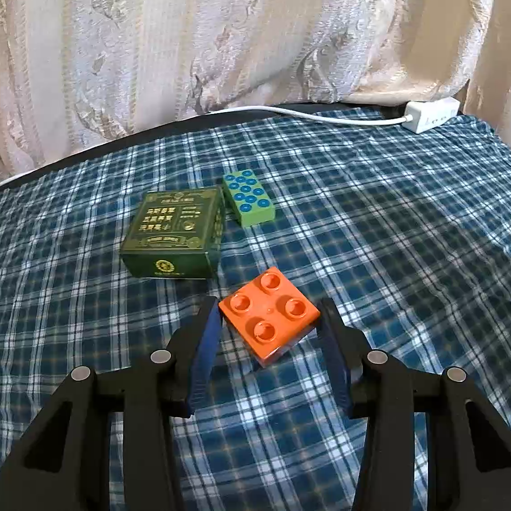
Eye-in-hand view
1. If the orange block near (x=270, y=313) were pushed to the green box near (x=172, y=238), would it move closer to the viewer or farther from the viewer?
farther
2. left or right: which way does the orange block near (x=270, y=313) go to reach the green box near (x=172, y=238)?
left
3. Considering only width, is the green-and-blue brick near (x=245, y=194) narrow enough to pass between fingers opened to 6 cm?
yep
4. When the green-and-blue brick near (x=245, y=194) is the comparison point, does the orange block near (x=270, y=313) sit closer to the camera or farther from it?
closer
